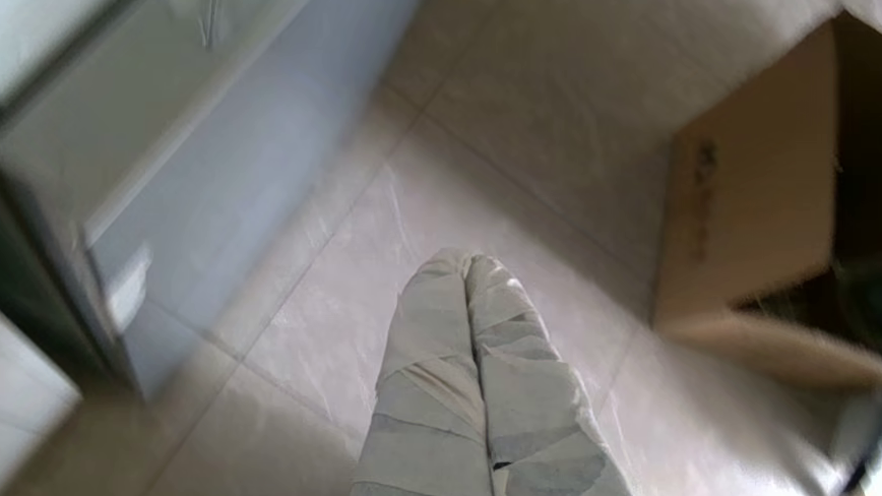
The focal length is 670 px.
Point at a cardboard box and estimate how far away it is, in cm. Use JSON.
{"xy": [792, 194], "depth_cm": 107.2}
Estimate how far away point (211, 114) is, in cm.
37.8
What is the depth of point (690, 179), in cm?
135.8
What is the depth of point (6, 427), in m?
0.620
